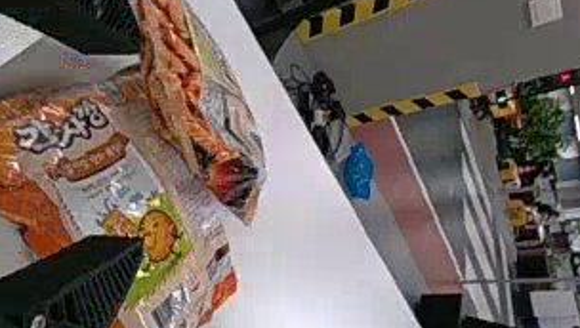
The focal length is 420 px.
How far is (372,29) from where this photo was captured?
7.178 feet

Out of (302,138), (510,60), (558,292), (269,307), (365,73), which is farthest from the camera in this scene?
(558,292)

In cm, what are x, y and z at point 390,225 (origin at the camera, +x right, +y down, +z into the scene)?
(73.0, 45.1, 306.5)

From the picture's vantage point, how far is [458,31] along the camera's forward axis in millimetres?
2050

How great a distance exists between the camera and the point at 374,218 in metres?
2.813

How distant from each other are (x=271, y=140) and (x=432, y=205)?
12.850 feet

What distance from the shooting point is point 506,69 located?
82.57 inches

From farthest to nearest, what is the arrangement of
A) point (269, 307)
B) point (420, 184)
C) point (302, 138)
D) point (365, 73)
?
point (420, 184)
point (365, 73)
point (302, 138)
point (269, 307)

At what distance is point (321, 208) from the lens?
658mm

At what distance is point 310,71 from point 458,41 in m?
0.801

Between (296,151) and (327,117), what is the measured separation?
66.55 inches

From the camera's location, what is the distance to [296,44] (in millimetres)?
2276

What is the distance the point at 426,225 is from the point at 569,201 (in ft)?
35.532

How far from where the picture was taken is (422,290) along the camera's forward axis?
11.262ft

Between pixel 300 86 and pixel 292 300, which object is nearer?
pixel 292 300

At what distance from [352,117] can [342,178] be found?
402 millimetres

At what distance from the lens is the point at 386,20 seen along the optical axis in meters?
2.140

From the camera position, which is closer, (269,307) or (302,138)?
(269,307)

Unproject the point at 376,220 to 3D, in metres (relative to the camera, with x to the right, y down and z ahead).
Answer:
(0.584, 0.378, 2.832)

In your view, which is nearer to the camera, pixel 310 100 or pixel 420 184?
pixel 310 100

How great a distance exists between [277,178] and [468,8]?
1840 mm

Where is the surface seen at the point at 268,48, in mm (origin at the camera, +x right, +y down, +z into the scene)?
(-110, -570, 2016)

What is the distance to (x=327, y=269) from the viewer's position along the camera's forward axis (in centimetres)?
65.1
